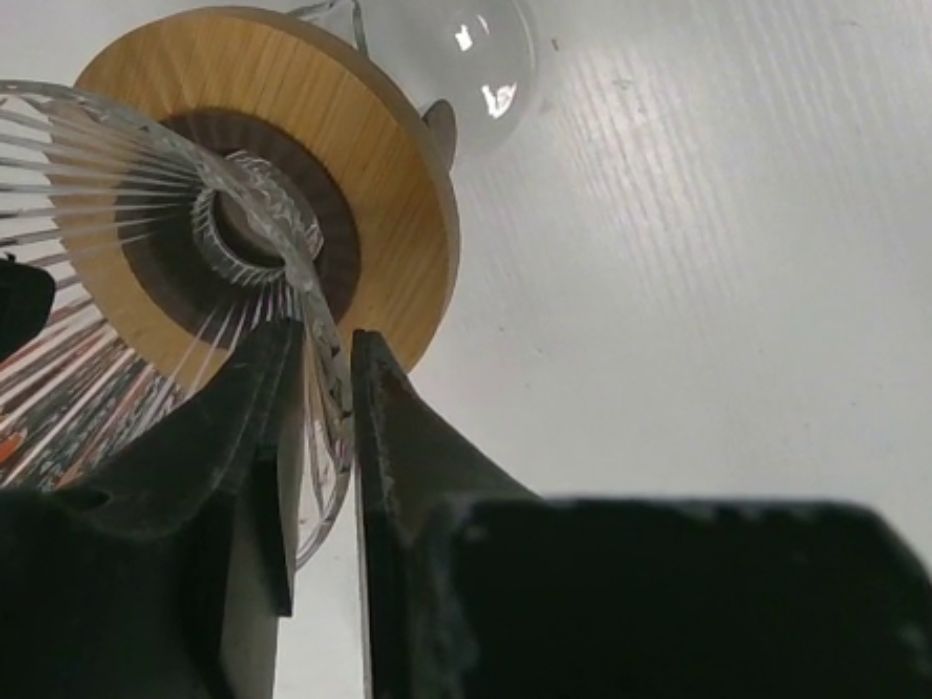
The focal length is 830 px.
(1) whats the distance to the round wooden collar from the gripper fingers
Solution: 5.8 cm
